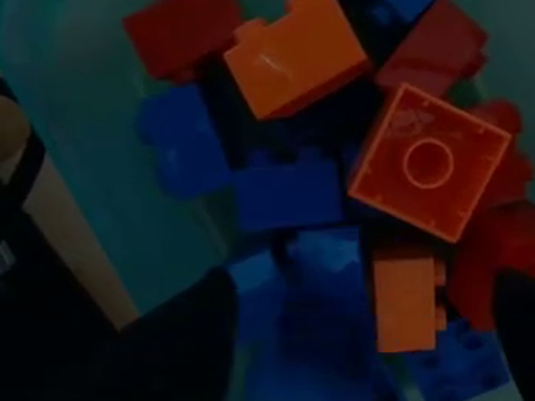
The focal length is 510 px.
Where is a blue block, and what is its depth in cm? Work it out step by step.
Location: (175, 125)
Endpoints: (162, 94), (201, 193)
Span in pixels = sqrt((201 - 162)**2 + (193 - 94)**2) = 106 px
True span ~ 3.2 cm
Distance from the camera = focal length * true span / span in pixels = 510 * 3.2 / 106 = 15.4 cm
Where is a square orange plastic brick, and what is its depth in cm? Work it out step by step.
Location: (435, 150)
Endpoints: (370, 135), (482, 190)
Span in pixels = sqrt((482 - 370)**2 + (190 - 135)**2) = 125 px
True span ~ 3.3 cm
Distance from the camera = focal length * true span / span in pixels = 510 * 3.3 / 125 = 13.5 cm
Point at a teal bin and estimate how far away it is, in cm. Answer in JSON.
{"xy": [81, 121], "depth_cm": 14.0}
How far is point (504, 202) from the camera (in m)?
0.16
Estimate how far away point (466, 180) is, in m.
0.13
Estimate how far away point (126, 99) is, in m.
0.16
